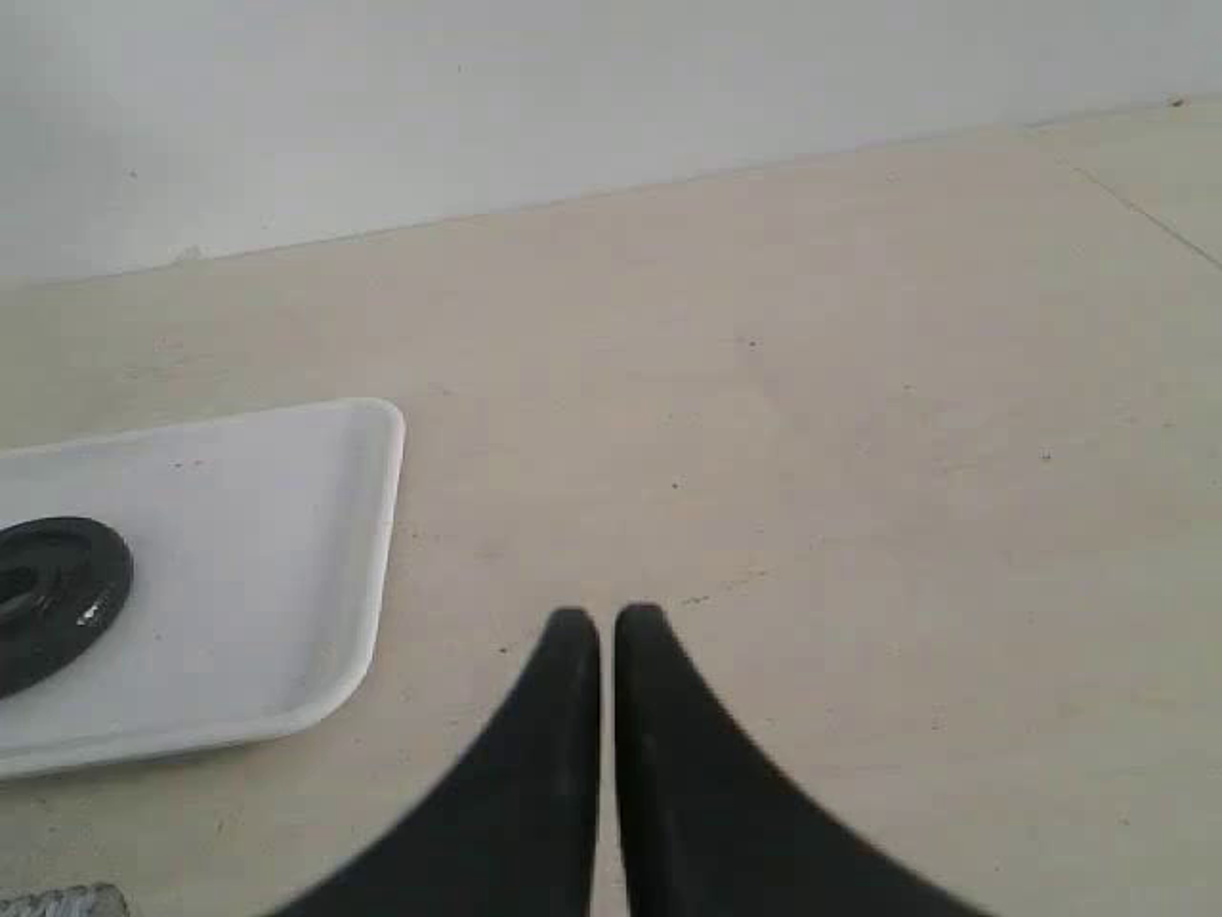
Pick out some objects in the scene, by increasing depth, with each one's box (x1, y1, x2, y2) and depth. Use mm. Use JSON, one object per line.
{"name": "black round disc", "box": [0, 518, 134, 697], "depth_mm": 379}
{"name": "white plastic tray", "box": [0, 399, 405, 778], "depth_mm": 404}

